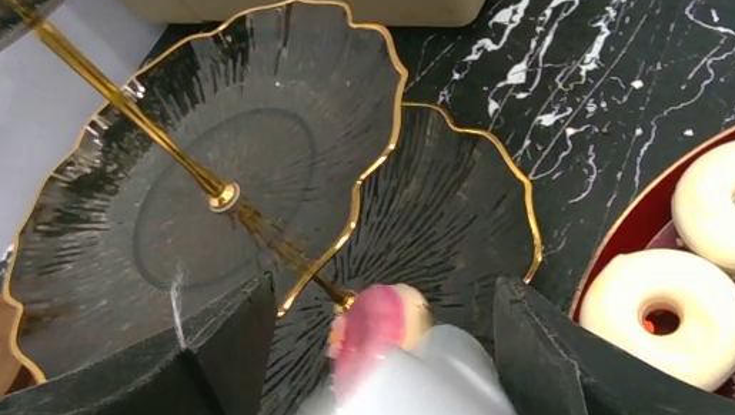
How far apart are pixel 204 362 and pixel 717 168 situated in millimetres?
264

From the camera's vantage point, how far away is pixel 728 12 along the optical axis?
360 mm

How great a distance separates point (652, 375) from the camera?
0.266ft

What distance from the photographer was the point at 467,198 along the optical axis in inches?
13.60

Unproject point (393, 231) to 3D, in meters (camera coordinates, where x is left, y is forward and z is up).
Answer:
(-0.017, 0.385, -0.015)

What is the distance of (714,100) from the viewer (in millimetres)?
332

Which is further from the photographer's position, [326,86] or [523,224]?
[523,224]

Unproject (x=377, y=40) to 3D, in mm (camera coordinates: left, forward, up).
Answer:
(-5, 263, 71)

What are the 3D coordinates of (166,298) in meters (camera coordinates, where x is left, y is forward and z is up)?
(0.083, 0.261, -0.038)

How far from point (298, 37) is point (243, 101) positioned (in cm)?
4.3

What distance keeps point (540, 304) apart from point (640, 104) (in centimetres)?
27.9

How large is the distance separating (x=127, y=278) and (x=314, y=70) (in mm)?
125

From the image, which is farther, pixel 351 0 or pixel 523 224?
pixel 351 0

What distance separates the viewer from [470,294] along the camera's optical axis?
0.321m

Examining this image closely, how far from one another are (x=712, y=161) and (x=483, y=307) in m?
0.130

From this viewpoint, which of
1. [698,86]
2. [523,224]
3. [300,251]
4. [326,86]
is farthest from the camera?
[698,86]

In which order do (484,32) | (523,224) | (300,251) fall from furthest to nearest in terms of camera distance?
(484,32), (523,224), (300,251)

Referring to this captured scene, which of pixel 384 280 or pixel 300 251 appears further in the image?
pixel 384 280

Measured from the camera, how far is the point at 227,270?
256mm

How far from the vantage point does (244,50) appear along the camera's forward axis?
1.055 ft

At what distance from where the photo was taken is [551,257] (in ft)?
1.081

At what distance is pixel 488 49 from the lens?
43.7 centimetres

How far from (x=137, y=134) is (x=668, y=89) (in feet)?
0.971
